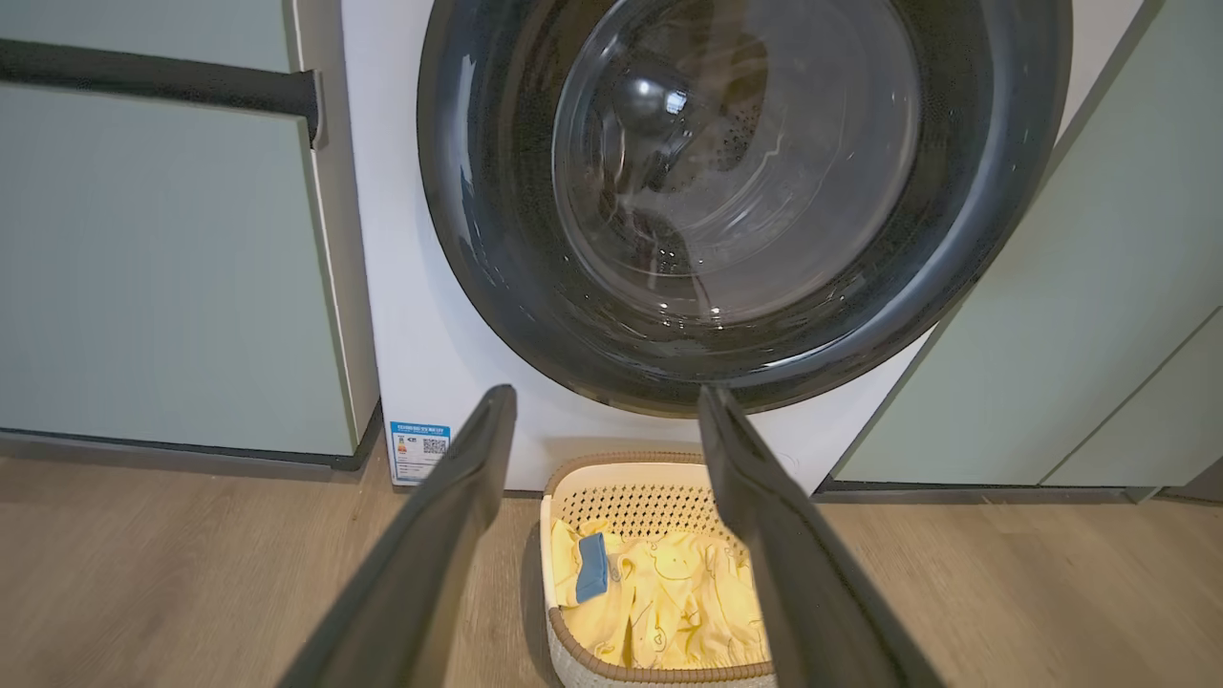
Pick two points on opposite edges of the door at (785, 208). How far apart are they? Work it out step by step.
Actual span ≈ 48.8 cm
Endpoints: (428, 208), (1027, 208)
Span in the image = 1027 − 428 = 599 px
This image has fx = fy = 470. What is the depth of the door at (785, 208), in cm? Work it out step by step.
Depth = focal length × actual span / span in the image = 470 × 48.8 / 599 = 38.3 cm
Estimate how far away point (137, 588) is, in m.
0.492
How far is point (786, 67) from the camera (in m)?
0.368
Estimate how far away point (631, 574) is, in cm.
48.4
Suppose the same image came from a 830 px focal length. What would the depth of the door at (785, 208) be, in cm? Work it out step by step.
Depth = focal length × actual span / span in the image = 830 × 48.8 / 599 = 67.6 cm
